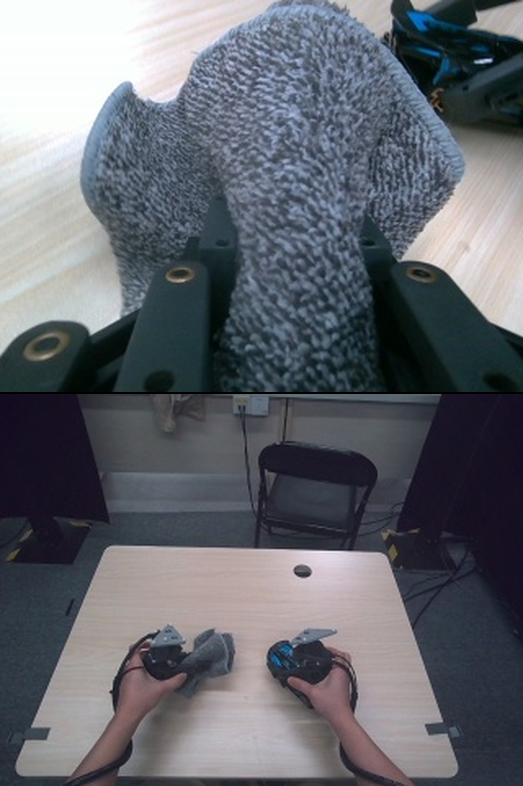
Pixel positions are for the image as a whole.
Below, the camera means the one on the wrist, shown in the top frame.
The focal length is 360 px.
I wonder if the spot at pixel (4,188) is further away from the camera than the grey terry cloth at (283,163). yes
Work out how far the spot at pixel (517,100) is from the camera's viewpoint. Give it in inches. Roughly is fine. 7 in
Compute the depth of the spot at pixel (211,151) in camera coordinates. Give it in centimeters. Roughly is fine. 9 cm
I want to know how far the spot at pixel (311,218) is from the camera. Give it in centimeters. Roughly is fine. 7 cm
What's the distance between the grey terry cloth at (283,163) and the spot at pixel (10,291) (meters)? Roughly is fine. 0.11 m
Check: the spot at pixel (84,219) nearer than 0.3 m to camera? yes
